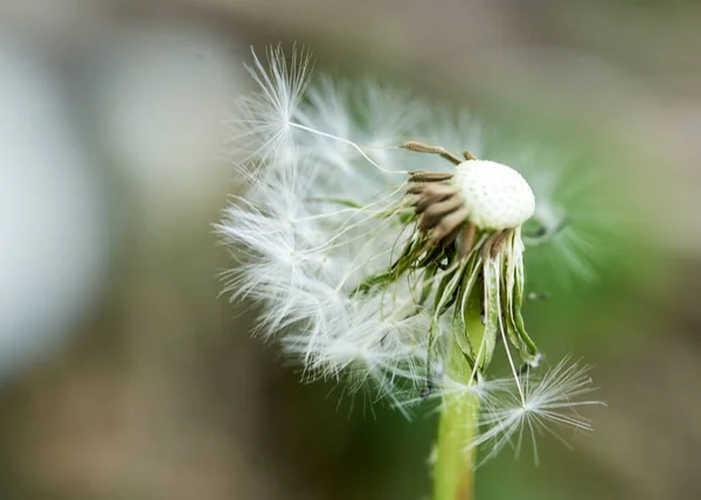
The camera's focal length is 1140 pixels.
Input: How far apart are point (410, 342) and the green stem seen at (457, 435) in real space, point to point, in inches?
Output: 0.4 inches
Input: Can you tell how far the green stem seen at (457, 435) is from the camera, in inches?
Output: 4.2 inches
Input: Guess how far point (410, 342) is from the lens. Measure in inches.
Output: 4.4 inches
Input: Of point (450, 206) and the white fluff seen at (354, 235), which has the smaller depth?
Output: Point (450, 206)
